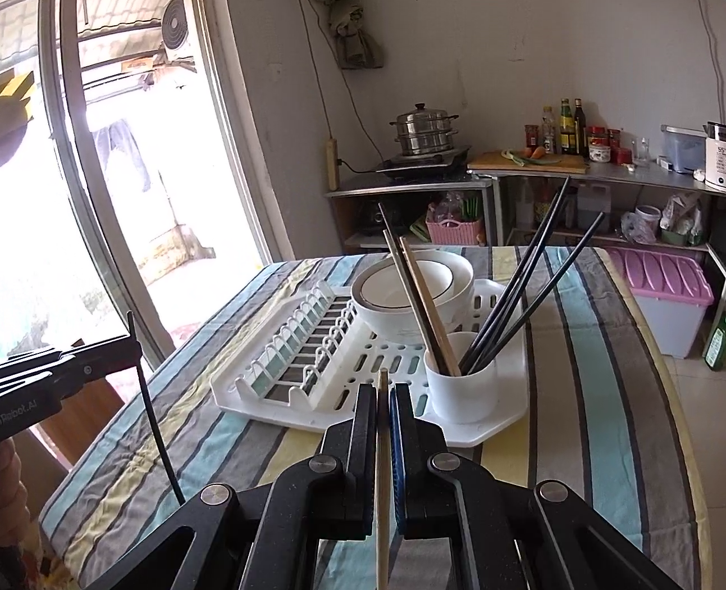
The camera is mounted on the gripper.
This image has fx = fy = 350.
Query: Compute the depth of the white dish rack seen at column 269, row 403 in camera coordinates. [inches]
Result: 14.9
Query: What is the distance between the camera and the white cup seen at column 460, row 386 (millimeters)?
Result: 274
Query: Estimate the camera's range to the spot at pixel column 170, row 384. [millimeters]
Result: 474
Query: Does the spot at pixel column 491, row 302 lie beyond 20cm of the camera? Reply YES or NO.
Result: YES
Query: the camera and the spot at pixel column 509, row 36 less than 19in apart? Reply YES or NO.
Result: NO
